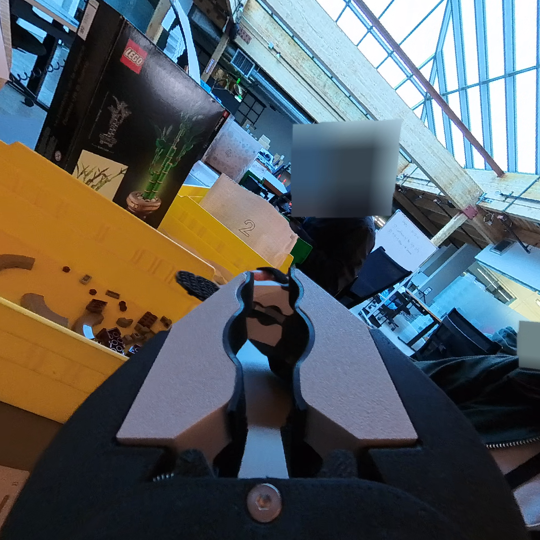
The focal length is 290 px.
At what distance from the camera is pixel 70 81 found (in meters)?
0.359

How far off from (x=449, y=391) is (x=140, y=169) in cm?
57.6

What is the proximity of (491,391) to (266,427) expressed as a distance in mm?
326

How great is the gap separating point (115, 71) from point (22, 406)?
1.137ft

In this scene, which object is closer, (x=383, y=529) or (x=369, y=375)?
(x=383, y=529)

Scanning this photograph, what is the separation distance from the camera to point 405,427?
0.203ft

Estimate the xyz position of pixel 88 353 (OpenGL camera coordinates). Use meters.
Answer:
(-0.116, -0.056, -0.184)

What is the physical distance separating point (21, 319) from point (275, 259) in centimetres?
59.8

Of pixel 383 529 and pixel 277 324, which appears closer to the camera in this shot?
pixel 383 529

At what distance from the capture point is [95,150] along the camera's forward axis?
38.7cm

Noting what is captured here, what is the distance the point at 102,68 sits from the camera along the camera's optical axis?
0.342 meters

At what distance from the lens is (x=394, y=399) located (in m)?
0.068

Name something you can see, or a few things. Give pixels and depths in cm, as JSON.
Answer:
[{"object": "dark jacket", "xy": [490, 395], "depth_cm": 39.8}, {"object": "yellow bin", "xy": [38, 222], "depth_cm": 34.7}, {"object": "black set box", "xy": [136, 121], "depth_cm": 40.1}, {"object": "black studded plate", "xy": [195, 285], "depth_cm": 25.2}]

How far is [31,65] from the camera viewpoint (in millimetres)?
2825

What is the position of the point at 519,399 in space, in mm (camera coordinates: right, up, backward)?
(341, -180, -375)

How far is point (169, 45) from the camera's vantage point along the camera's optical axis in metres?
4.775

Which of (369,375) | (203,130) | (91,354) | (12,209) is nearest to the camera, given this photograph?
(369,375)

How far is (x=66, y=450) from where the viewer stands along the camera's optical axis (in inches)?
2.32
